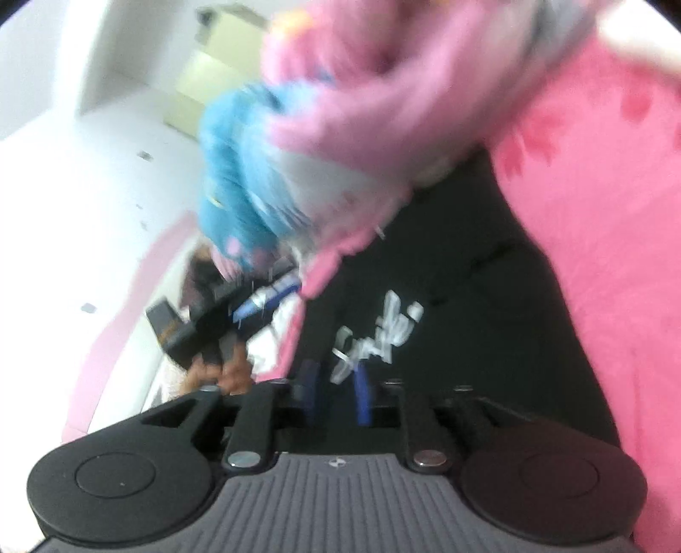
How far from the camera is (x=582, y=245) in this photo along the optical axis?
0.195 metres

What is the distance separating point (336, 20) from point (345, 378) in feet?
1.624

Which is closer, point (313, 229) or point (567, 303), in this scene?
point (567, 303)

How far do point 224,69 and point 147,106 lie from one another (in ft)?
2.821

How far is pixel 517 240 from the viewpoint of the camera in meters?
0.252

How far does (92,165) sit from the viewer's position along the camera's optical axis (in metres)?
1.448

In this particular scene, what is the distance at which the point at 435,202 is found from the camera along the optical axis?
0.405 m

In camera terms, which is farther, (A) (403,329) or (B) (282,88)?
(B) (282,88)

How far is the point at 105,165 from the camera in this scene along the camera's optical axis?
1.511m

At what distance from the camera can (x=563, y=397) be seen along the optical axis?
0.506 feet

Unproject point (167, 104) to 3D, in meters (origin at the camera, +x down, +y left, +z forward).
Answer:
(-1.566, 1.436, 2.051)

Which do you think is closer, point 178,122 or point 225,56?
point 225,56

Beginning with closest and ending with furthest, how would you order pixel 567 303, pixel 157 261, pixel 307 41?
pixel 567 303, pixel 307 41, pixel 157 261

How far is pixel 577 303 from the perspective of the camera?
180 mm

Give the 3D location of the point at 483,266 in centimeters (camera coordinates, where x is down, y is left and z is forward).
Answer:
(-2.3, -13.6, 27.7)

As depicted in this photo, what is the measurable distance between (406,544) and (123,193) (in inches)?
81.54

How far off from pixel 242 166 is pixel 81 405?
1.192 m

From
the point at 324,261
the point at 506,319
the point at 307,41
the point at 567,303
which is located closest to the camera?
the point at 567,303

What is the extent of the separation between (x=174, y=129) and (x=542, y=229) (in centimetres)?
255.1

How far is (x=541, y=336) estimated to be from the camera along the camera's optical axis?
0.190 metres

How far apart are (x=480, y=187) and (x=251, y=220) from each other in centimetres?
57.9

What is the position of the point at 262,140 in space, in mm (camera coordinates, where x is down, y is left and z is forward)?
(-235, 119, 449)

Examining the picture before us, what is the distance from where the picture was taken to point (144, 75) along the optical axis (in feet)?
6.329
